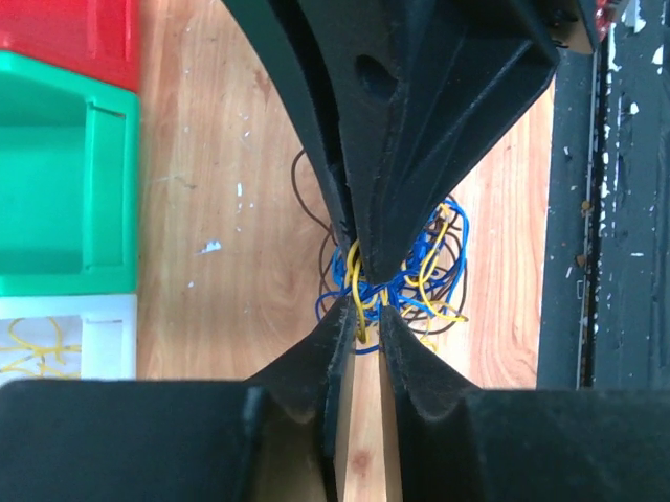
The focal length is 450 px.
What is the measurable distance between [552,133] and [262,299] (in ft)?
0.76

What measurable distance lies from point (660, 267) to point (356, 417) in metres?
0.24

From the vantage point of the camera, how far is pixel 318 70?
9.3 cm

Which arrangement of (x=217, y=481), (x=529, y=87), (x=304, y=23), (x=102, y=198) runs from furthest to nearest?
1. (x=102, y=198)
2. (x=529, y=87)
3. (x=304, y=23)
4. (x=217, y=481)

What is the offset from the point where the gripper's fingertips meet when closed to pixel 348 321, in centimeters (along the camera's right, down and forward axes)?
(-0.7, -0.1, -2.4)

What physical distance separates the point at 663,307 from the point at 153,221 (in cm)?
35.4

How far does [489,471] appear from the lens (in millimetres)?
31

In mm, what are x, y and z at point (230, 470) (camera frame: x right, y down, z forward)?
(-7, 16, 33)

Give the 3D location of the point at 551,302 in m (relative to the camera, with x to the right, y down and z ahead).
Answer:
(0.151, 0.036, 0.304)

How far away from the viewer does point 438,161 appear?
0.12 m

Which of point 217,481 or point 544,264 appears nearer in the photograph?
point 217,481

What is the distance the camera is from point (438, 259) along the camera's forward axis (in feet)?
0.95

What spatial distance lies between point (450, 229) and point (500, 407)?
0.27 meters

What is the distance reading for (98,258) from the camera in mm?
263

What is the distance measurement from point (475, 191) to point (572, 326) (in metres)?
0.12

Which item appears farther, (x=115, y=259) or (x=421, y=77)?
(x=115, y=259)

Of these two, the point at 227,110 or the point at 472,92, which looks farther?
the point at 227,110

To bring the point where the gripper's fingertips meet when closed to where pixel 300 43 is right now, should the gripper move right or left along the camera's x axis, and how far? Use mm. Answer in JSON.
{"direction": "left", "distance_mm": 17}

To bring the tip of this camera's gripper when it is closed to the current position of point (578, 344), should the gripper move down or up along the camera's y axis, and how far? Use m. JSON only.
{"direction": "down", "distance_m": 0.045}

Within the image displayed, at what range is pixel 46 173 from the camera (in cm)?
30.9

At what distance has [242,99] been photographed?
1.023 ft

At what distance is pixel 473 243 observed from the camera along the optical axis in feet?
0.99

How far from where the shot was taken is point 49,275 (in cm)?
24.3

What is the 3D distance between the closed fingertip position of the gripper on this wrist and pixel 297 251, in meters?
0.16

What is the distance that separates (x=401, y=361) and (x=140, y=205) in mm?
263

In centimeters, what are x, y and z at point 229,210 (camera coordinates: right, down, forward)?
(-6.9, -2.7, 30.7)

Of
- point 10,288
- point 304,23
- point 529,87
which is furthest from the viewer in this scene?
point 10,288
